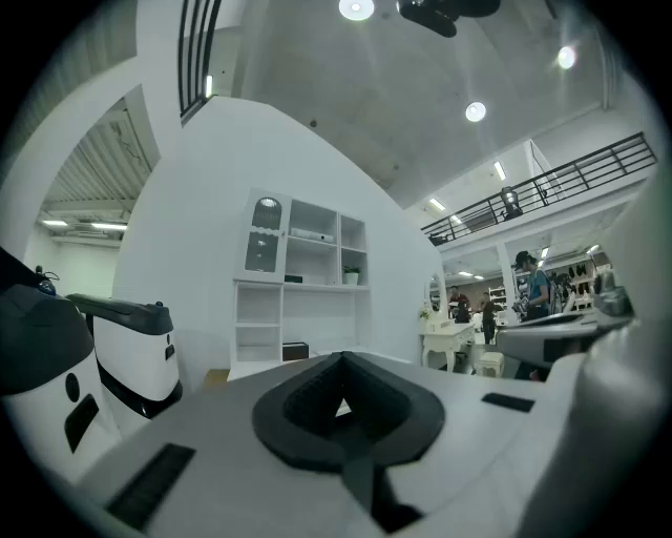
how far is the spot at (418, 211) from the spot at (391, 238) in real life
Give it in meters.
3.35 metres

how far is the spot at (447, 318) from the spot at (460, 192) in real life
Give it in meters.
3.80 metres

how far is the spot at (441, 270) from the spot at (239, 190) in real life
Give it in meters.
3.10 metres

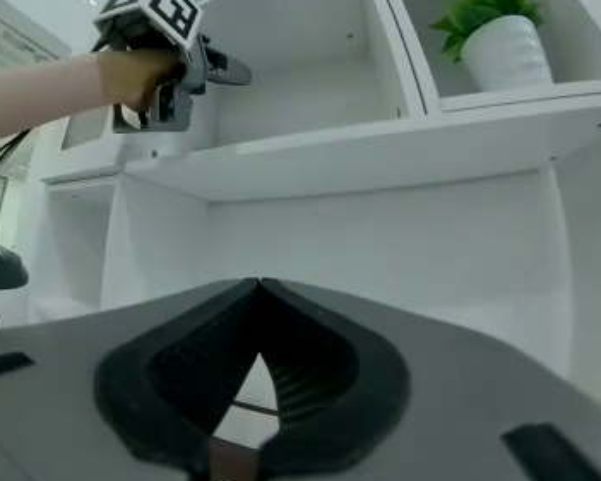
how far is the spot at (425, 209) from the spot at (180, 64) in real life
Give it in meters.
0.43 metres

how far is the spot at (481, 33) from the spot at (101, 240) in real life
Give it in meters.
0.80 metres

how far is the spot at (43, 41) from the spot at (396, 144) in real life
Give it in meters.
2.15 metres

